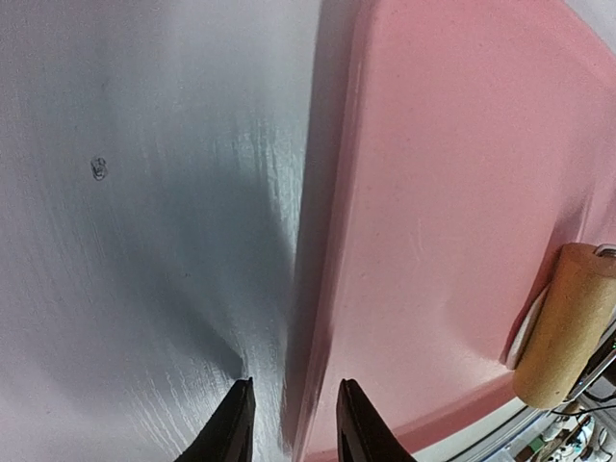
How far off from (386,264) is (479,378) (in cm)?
14.4

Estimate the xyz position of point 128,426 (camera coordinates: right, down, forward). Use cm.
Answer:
(-6.2, 7.3, 9.2)

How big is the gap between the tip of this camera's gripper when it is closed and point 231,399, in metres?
0.025

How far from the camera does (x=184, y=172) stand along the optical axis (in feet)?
0.218

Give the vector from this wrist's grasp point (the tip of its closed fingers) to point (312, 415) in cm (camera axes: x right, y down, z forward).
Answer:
(0.5, 2.6, 2.6)

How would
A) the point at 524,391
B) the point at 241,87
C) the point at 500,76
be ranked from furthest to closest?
the point at 524,391, the point at 500,76, the point at 241,87

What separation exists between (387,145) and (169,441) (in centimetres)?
12.9

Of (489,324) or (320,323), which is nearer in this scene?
(320,323)

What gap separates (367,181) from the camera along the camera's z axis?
8.2 centimetres

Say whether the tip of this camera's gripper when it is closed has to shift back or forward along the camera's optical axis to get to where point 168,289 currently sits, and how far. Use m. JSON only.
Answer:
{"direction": "back", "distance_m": 0.018}

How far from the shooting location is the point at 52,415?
0.261ft

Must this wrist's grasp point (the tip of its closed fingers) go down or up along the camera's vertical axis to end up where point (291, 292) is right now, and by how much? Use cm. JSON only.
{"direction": "up", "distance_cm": 3.3}

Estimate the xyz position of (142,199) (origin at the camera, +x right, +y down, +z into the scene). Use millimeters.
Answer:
(-34, -5, 65)

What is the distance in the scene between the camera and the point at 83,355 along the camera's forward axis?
0.075m

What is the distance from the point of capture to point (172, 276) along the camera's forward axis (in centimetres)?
7.5

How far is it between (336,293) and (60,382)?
0.093 metres

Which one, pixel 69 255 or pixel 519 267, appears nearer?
pixel 69 255

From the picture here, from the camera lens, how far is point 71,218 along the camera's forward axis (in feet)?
0.199

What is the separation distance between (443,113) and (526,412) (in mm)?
437

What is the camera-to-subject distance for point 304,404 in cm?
11.4

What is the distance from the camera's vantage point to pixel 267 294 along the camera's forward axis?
3.42 inches

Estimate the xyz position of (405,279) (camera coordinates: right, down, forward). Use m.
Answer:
(0.035, 0.018, 0.102)

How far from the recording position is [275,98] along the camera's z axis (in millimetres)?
67

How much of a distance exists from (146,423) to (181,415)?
14 mm

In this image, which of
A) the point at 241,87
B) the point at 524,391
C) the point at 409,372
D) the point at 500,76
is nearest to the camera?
the point at 241,87

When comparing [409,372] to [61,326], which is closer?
[61,326]
